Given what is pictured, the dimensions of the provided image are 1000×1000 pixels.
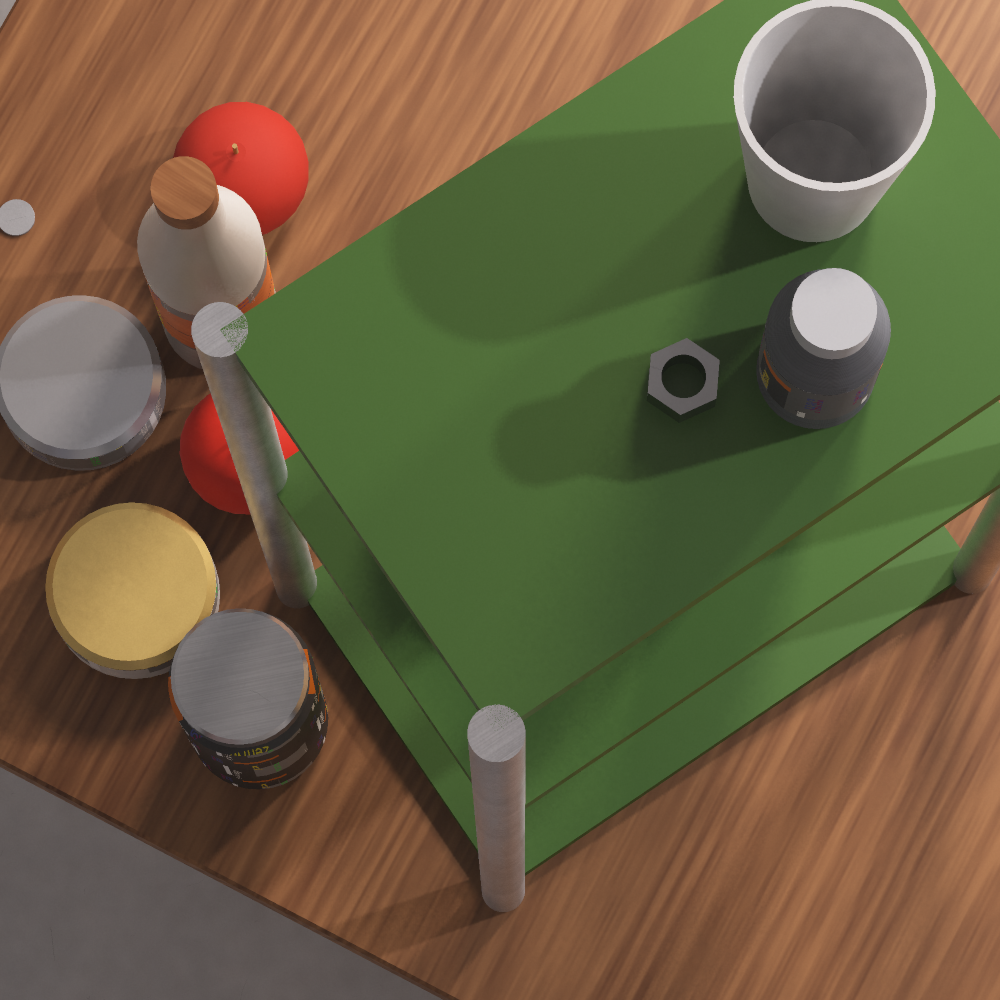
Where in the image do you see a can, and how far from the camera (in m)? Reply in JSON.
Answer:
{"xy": [80, 383], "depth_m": 1.997}

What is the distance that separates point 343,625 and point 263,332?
51.2cm

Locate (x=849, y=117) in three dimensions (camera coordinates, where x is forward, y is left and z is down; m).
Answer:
(1.496, -0.132, -0.144)

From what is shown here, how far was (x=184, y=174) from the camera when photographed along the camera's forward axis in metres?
1.81

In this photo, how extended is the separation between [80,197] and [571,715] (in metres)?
0.48

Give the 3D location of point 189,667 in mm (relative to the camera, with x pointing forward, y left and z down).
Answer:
(1858, 145, 78)

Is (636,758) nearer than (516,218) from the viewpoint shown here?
No

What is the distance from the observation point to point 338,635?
6.534 feet

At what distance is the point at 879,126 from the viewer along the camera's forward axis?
1478 millimetres

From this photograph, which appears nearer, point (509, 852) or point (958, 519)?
point (509, 852)

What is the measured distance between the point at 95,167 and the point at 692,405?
0.66m

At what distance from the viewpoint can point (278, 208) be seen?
78.88 inches

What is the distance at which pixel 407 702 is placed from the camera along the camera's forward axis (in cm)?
198.4

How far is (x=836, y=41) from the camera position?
4.724 ft

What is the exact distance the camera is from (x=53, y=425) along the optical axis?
1.99 m

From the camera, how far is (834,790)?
1.99 metres

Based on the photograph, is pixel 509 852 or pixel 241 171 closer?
pixel 509 852

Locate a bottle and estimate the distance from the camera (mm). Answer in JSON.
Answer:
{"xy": [822, 348], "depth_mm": 1400}

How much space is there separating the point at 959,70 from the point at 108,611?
523 millimetres
